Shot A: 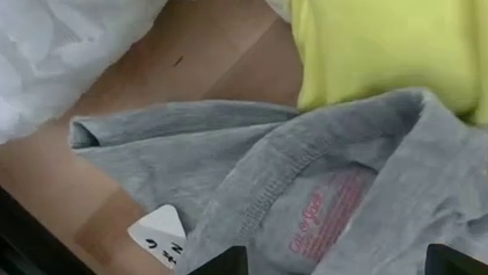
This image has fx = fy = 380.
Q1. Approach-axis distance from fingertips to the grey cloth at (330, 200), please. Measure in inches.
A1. About 1.5 inches.

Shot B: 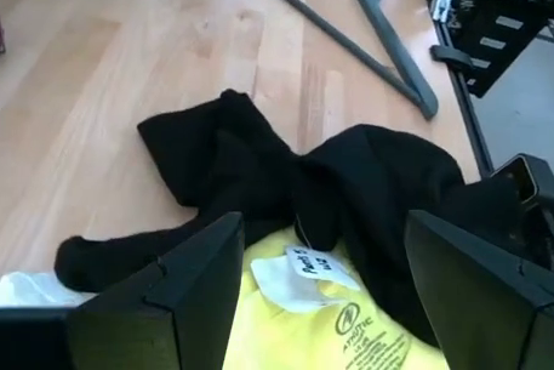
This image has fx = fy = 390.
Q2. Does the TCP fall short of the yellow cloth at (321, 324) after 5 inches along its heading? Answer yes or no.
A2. No.

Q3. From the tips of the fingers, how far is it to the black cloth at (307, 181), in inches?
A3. About 5.1 inches.

